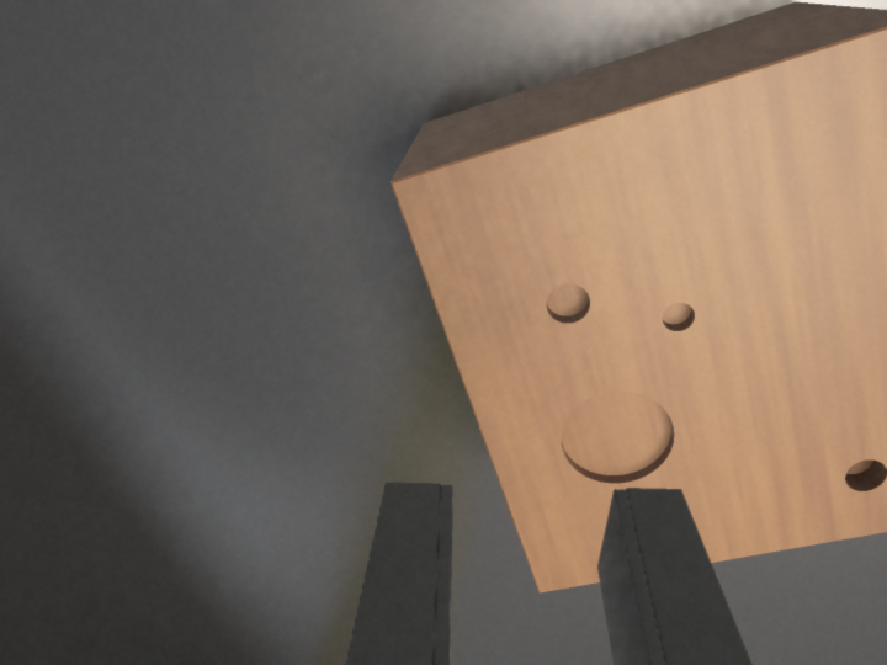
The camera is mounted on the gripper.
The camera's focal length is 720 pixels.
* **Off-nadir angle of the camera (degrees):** 27 deg
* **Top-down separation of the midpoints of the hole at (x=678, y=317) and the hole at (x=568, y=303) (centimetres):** 2.7 centimetres
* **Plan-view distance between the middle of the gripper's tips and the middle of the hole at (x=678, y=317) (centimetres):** 3.9 centimetres
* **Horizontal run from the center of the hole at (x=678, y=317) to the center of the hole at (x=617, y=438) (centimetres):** 3.8 centimetres
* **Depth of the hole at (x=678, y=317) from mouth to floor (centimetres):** 0.4 centimetres
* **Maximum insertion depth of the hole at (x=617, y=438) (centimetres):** 0.4 centimetres
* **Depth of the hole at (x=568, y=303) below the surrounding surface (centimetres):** 0.4 centimetres
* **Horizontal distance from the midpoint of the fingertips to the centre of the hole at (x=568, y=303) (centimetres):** 1.2 centimetres
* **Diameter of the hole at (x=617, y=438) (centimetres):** 3.0 centimetres
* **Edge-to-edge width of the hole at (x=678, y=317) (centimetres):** 0.8 centimetres
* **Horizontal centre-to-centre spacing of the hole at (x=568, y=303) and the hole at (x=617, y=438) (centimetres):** 4.2 centimetres
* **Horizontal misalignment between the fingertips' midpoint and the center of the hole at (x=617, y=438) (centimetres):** 5.1 centimetres
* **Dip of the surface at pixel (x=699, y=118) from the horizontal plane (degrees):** 0 deg
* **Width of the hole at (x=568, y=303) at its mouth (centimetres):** 1.1 centimetres
